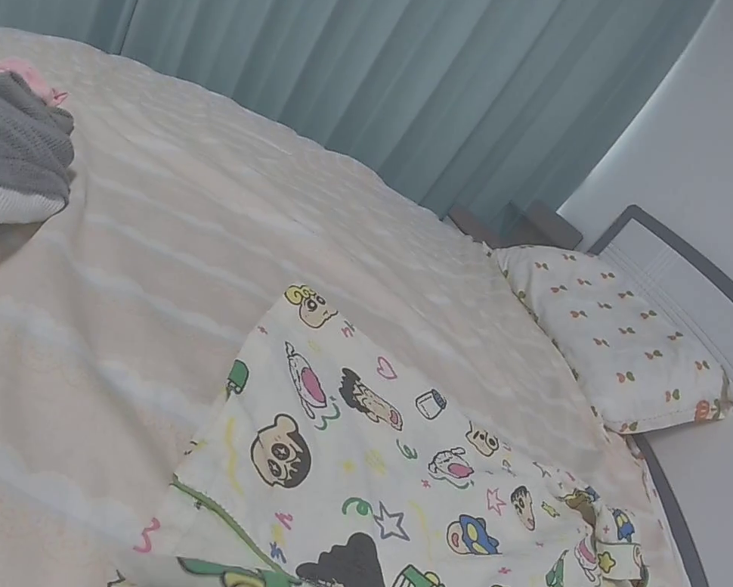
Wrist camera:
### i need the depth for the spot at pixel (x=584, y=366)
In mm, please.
Approx. 819 mm

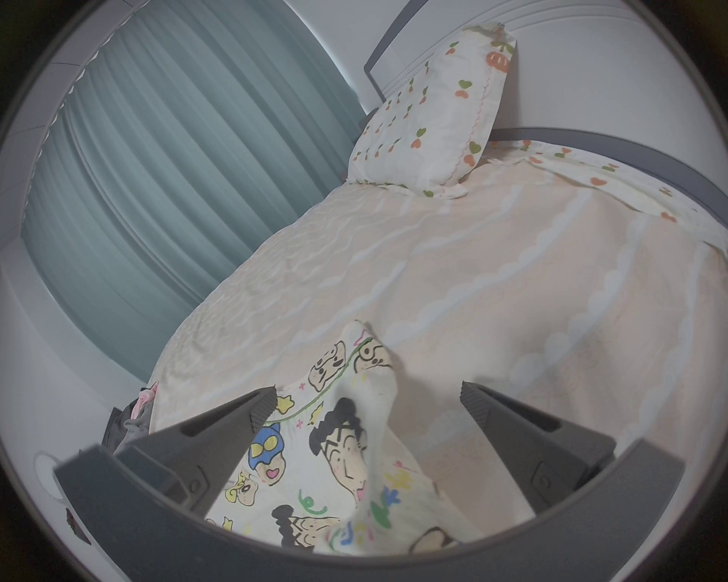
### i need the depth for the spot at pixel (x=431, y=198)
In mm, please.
Approx. 293 mm

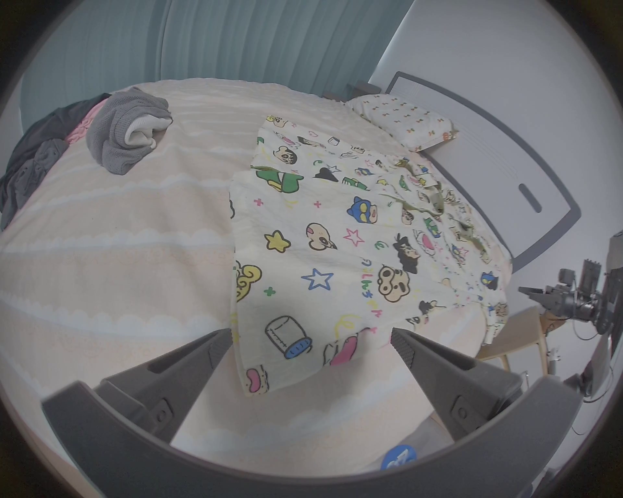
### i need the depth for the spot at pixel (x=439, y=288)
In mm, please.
Approx. 185 mm

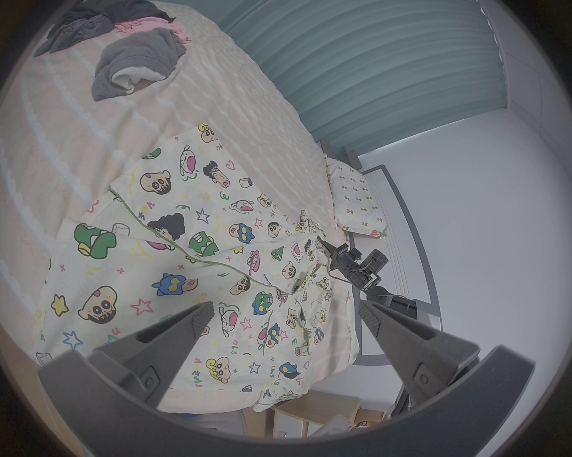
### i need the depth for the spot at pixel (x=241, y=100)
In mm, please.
Approx. 432 mm

